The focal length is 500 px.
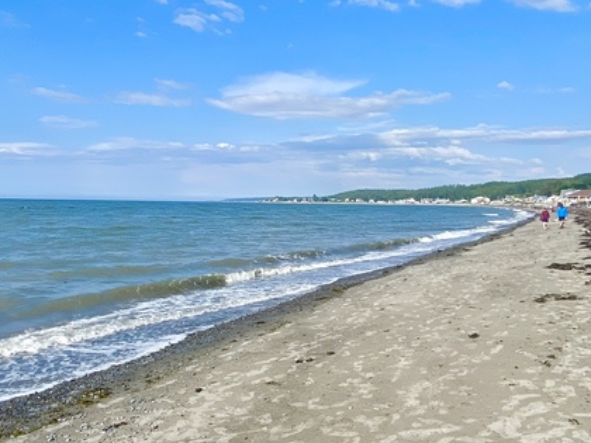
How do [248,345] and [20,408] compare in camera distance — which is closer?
[20,408]

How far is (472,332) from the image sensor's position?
9.32m

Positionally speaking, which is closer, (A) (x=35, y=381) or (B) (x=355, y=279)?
(A) (x=35, y=381)

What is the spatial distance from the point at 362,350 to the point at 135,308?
8.09 m

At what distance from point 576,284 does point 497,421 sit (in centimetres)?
968

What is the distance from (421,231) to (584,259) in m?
34.3

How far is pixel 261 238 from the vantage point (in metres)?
38.2

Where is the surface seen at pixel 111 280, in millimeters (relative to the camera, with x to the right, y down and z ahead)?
(-6726, 2173, 18312)

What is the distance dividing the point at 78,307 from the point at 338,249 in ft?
63.3

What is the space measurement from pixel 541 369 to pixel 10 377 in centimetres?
847

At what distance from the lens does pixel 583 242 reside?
26.2 metres

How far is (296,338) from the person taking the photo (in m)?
10.1

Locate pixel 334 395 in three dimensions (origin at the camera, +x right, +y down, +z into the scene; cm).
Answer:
(50, 228, 661)

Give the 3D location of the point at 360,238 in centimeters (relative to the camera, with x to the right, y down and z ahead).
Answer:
(536, 141, 4157)

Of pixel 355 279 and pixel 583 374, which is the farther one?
pixel 355 279

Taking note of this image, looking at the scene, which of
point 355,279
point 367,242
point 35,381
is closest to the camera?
point 35,381

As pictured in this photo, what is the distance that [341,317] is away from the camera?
1192 centimetres

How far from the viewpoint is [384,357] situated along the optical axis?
817 centimetres

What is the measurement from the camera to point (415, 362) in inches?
307

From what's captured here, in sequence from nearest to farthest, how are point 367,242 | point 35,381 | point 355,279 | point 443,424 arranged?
point 443,424, point 35,381, point 355,279, point 367,242

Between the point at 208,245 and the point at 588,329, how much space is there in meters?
24.8

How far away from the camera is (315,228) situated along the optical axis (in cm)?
5294

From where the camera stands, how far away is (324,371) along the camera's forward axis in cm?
768
